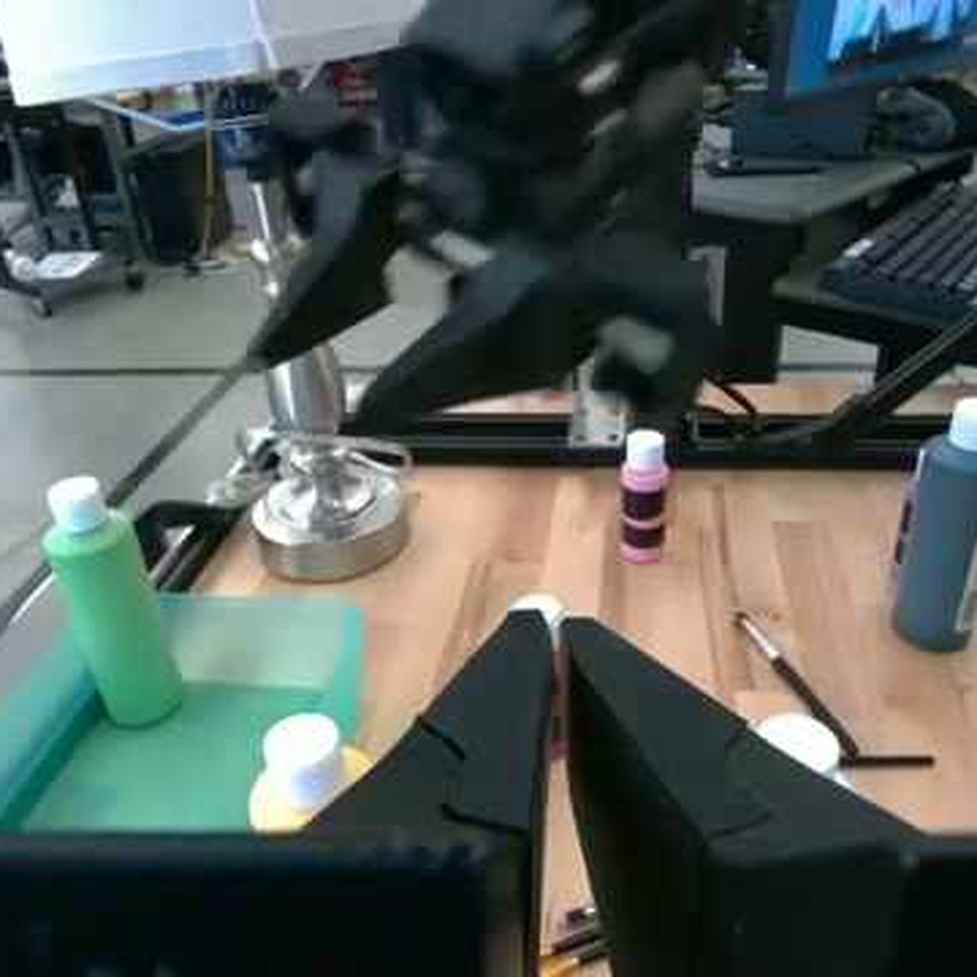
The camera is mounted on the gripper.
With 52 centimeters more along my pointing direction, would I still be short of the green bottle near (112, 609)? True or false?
False
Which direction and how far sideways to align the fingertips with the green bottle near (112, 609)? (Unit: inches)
Left: 7.3 inches
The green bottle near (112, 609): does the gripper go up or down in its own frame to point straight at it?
Down
